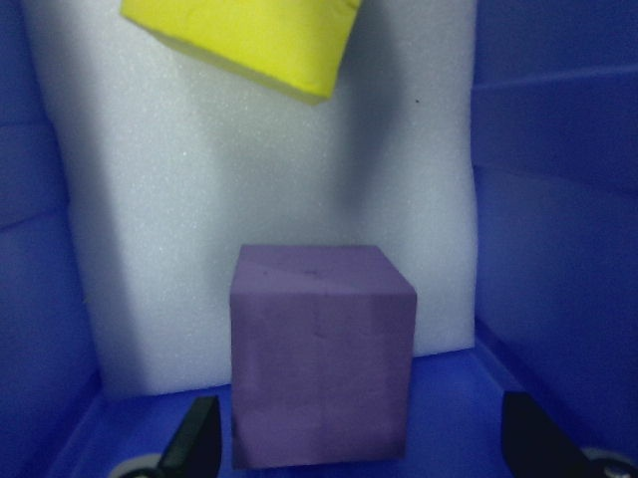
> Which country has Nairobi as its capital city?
Kenya
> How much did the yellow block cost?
Can't tell from the photo
> Give the depth of the purple block at 321,363 relative to the camera. Give it in millimetres.
roughly 148 mm
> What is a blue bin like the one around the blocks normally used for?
It is used for holding and storing things.
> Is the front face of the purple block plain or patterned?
Plain, with no pattern
